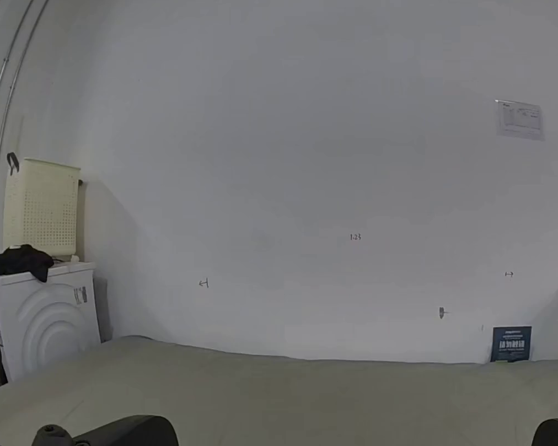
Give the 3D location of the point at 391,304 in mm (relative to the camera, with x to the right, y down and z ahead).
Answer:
(410, 299, 1076)

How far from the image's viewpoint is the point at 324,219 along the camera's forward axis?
46.17 inches

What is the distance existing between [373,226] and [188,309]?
862 mm

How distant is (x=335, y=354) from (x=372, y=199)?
0.61 m

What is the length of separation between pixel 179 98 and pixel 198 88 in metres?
0.10

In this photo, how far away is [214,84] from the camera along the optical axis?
1365mm

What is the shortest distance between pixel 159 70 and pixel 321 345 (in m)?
1.54

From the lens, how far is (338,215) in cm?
115.7

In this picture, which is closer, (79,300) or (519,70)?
(519,70)

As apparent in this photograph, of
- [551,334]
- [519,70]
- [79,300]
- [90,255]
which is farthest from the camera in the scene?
[90,255]

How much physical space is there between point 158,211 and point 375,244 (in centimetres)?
97.1

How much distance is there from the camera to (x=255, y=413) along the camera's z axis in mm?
698

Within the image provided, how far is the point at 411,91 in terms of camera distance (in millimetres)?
1099

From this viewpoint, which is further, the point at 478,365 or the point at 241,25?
the point at 241,25

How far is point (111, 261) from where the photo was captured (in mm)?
1507

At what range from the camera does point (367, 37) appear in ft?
3.82

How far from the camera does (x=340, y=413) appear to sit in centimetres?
67.3

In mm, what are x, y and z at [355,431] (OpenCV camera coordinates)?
(153, 469, 584)

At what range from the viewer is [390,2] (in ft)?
3.75

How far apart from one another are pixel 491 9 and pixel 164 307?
2.03m

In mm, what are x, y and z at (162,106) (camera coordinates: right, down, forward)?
(-586, -573, 1451)

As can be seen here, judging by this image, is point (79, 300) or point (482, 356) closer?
point (482, 356)

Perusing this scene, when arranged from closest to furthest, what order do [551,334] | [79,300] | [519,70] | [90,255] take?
[551,334] < [519,70] < [79,300] < [90,255]
